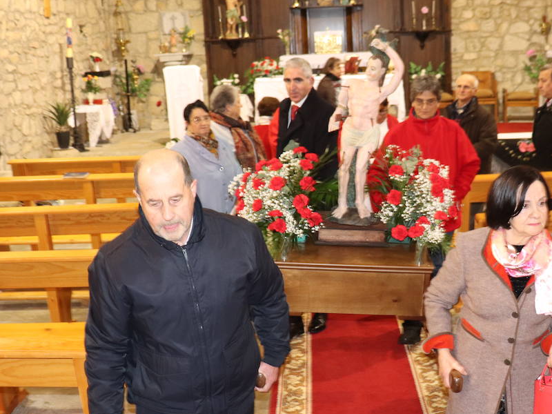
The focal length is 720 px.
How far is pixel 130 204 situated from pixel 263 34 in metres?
8.42

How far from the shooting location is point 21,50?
30.4 ft

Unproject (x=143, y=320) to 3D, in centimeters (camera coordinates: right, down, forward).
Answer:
(-36, 31, 200)

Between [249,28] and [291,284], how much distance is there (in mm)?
9307

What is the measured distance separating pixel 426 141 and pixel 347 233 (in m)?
0.77

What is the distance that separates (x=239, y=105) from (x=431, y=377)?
6.24 ft

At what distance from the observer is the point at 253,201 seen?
148 inches

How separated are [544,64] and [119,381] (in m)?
10.6

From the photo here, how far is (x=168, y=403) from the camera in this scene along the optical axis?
207cm

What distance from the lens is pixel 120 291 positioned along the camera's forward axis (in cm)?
197

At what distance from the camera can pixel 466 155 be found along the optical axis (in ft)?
13.5

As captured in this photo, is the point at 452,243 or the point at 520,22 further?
the point at 520,22

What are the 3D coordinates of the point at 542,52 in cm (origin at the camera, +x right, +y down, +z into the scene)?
(446, -259, 1178)

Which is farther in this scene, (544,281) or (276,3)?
(276,3)

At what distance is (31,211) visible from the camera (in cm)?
447

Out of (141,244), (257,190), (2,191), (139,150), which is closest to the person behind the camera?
(141,244)

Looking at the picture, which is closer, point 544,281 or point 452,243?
point 544,281

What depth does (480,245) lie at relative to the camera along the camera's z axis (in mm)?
2189

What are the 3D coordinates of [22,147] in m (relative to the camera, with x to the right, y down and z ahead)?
(-3.11, -0.73, 9.24)

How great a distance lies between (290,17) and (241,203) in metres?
8.90

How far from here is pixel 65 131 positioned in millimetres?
10017

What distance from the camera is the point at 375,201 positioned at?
3949 millimetres

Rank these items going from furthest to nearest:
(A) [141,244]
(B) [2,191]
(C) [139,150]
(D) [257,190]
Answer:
(C) [139,150]
(B) [2,191]
(D) [257,190]
(A) [141,244]
